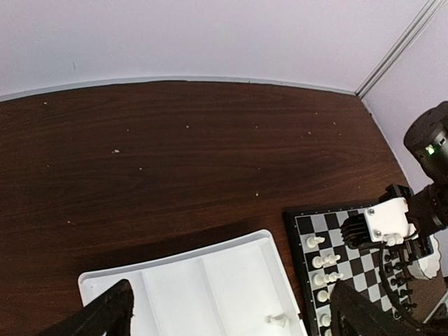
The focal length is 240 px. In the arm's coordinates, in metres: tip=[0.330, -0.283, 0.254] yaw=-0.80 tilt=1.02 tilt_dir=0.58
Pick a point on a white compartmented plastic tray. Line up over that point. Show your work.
White compartmented plastic tray: at (220, 290)
Going straight down, the gripper lands at: (181, 302)
Gap right in the image ≈ 0.053 m
Gap up in the image ≈ 0.021 m
Image right, in the arm's axes = (cos(yaw), sin(yaw)) = (cos(-0.80), sin(-0.80)) = (0.697, -0.717)
Image up, in the arm's axes = (-sin(yaw), cos(yaw)) = (0.717, 0.697)
Move = gap right × image right + gap up × image up = 0.053 × (0.697, -0.717) + 0.021 × (0.717, 0.697) = (0.052, -0.023) m
Target = tip + move = (0.330, -0.283) + (0.052, -0.023) = (0.382, -0.306) m
Distance to move = √(0.052² + (-0.023)²) = 0.057 m
Lined up before the move (within 0.02 m)? 0.057 ≥ 0.02, so no
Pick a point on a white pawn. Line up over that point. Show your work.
White pawn: at (313, 241)
Going straight down, the gripper lands at: (181, 302)
Gap right in the image ≈ 0.197 m
Gap up in the image ≈ 0.093 m
Image right, in the arm's axes = (cos(yaw), sin(yaw)) = (cos(-0.80), sin(-0.80)) = (0.697, -0.717)
Image up, in the arm's axes = (-sin(yaw), cos(yaw)) = (0.717, 0.697)
Move = gap right × image right + gap up × image up = 0.197 × (0.697, -0.717) + 0.093 × (0.717, 0.697) = (0.204, -0.076) m
Target = tip + move = (0.330, -0.283) + (0.204, -0.076) = (0.534, -0.359) m
Distance to move = √(0.204² + (-0.076)²) = 0.218 m
Lined up before the move (within 0.02 m)? 0.218 ≥ 0.02, so no
